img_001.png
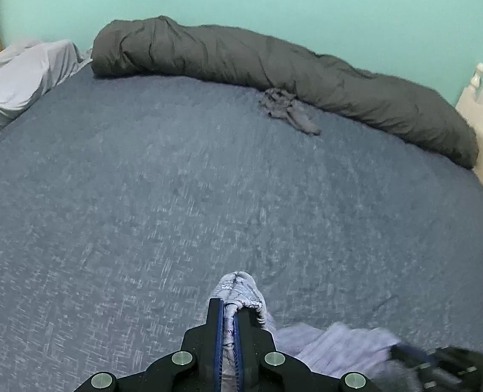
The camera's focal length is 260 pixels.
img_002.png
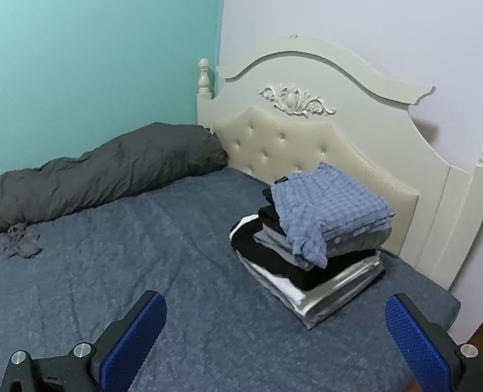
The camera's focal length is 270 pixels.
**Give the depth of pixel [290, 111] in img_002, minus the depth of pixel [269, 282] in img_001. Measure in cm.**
53.3 centimeters.

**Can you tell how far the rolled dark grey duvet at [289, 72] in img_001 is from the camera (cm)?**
~86.2 centimeters.

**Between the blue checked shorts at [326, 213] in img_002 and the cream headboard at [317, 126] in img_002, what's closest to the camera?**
The blue checked shorts.

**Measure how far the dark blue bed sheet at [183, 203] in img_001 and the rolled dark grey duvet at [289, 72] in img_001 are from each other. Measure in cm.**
~67.3 centimeters.

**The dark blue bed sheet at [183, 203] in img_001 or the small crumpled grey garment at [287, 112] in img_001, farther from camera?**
The small crumpled grey garment.

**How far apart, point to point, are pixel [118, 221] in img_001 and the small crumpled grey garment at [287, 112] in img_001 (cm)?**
~61.9 centimeters.

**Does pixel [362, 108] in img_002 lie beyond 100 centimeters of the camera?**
No.

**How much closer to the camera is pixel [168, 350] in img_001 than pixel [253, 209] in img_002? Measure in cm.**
70.9 centimeters.

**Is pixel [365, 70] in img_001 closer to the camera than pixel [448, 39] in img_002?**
No.

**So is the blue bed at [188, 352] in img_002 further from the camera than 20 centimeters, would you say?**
Yes.

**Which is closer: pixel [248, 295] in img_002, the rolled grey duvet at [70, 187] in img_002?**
Pixel [248, 295] in img_002.

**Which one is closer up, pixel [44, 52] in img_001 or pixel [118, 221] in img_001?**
Pixel [118, 221] in img_001.

